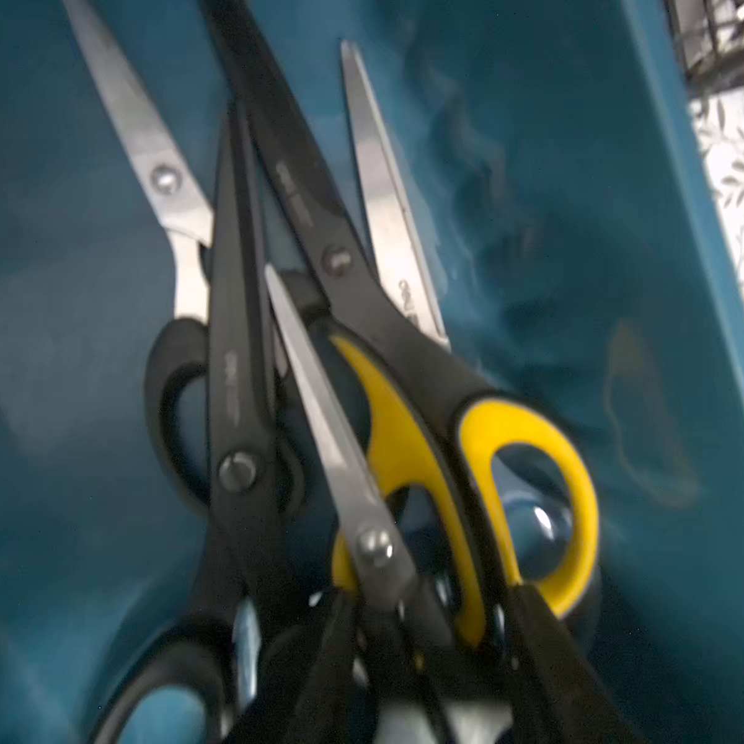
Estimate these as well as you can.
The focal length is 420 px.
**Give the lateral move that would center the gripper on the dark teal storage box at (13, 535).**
Left 89 mm

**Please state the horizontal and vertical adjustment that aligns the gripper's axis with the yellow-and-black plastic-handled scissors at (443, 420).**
Right 4 mm / up 38 mm

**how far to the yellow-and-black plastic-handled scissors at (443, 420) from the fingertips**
41 mm

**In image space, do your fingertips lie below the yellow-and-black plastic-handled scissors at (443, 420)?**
Yes

